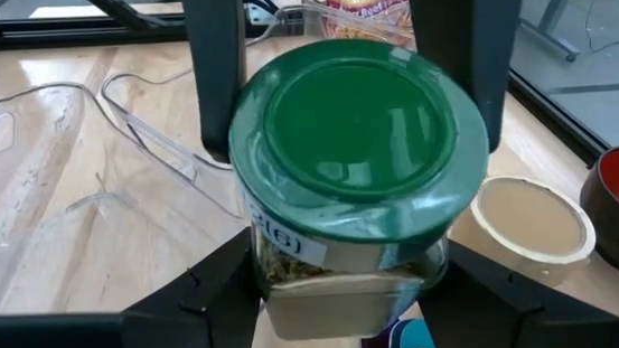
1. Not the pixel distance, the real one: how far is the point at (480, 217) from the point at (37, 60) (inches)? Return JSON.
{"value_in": 25.2}
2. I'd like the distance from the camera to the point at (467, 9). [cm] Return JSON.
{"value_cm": 8.0}
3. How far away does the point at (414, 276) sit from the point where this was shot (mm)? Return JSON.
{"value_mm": 79}
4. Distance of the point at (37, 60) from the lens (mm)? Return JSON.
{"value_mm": 534}
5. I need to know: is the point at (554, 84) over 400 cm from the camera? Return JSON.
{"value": false}
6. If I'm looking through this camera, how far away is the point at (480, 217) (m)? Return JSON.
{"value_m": 0.184}
